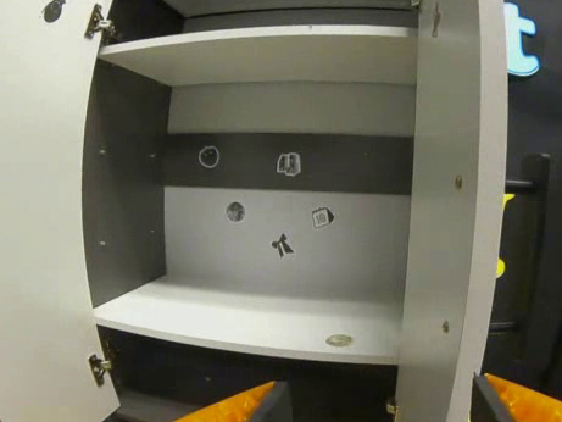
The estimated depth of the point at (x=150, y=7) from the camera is 0.62 m.
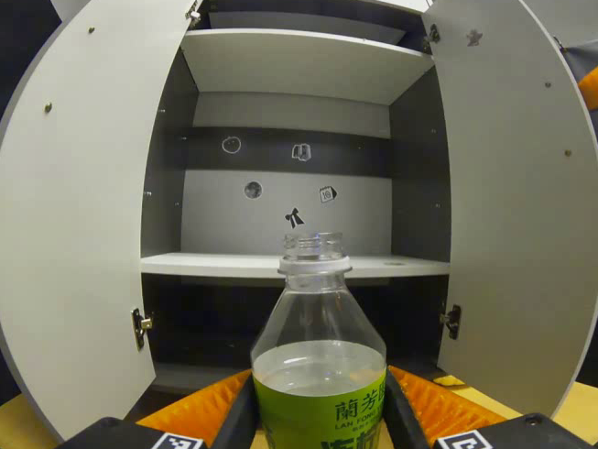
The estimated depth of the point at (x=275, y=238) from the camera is 0.66 m.
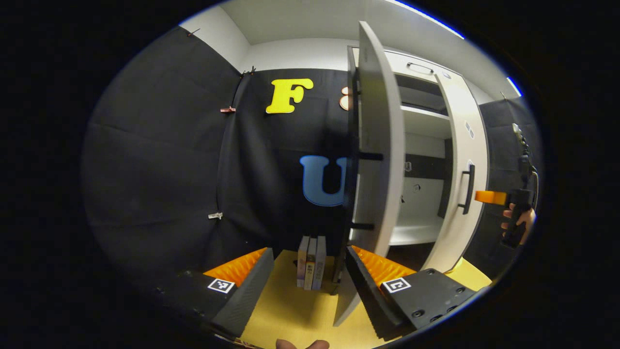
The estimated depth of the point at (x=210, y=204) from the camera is 0.73 m.
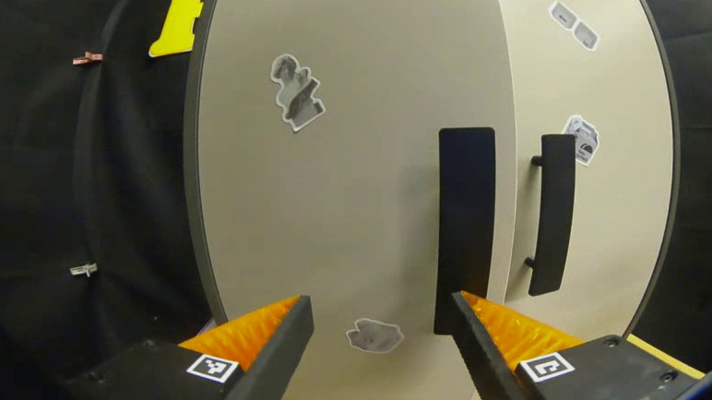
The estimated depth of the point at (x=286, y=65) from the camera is 0.19 m.
